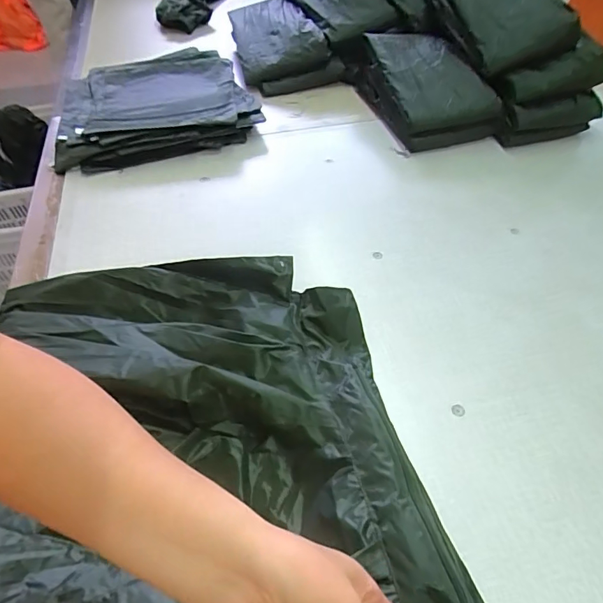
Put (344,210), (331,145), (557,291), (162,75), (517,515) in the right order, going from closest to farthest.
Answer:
(517,515), (557,291), (344,210), (331,145), (162,75)

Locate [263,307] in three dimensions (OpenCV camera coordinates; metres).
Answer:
(-0.046, 0.007, 0.529)

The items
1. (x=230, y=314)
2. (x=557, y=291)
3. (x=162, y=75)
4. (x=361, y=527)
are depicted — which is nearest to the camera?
(x=361, y=527)

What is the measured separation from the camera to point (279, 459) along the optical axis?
1.440 feet

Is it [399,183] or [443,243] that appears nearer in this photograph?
[443,243]

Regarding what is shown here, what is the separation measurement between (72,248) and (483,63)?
801 mm

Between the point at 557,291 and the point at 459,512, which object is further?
the point at 557,291

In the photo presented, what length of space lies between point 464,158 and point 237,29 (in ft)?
2.07

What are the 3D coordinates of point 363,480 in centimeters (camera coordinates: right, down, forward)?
(5.4, 15.8, 38.1)

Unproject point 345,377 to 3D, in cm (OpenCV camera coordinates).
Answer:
(4.6, 8.0, 45.8)

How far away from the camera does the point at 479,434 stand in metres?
0.46

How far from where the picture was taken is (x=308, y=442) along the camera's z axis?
42.4 centimetres

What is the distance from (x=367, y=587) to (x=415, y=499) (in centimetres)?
11.4

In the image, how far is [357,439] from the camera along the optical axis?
408mm

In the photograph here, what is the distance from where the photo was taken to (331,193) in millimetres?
710

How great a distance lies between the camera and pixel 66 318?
509 mm

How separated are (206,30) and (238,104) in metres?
0.47

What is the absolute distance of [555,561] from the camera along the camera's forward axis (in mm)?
386

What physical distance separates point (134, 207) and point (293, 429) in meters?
0.49

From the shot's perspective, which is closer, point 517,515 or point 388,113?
point 517,515

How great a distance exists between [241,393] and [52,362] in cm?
18.6

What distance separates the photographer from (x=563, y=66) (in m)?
0.79

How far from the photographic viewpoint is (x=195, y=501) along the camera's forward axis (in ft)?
0.80
